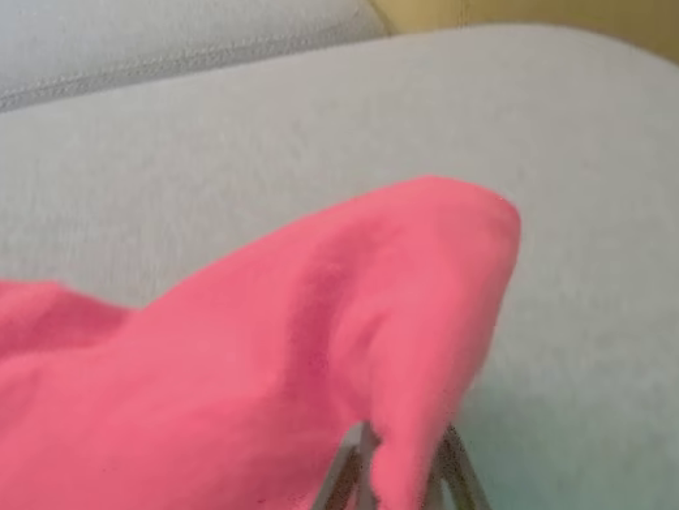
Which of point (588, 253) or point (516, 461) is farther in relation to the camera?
point (588, 253)

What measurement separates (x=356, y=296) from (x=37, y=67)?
0.53 metres

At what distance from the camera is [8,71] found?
567 millimetres

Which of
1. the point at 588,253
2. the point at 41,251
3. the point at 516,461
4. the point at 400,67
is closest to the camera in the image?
the point at 516,461

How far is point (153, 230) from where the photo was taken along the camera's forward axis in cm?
24.9

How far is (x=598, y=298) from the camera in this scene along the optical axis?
19.8 cm

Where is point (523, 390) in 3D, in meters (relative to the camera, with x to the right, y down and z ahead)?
(0.051, 0.037, 0.171)

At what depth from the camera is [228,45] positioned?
1.911 ft

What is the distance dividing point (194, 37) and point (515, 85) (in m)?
0.33

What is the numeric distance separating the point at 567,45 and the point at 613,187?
0.18m

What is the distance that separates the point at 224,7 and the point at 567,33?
31.4 centimetres

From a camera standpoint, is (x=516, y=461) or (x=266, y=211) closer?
(x=516, y=461)

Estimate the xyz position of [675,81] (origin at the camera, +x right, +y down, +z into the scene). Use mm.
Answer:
(170, -87, 334)

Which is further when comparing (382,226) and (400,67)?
(400,67)

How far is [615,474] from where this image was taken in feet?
0.48

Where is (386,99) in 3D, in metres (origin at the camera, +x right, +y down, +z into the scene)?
(0.024, -0.074, 0.337)

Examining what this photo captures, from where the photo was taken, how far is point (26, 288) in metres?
0.18

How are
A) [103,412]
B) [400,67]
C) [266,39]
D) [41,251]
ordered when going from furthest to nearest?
1. [266,39]
2. [400,67]
3. [41,251]
4. [103,412]

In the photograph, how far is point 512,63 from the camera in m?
0.38

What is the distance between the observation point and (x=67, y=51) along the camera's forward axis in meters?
0.58

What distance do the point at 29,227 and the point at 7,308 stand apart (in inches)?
3.96

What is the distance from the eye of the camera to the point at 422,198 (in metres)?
0.13

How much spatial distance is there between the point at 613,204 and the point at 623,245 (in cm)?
2.8
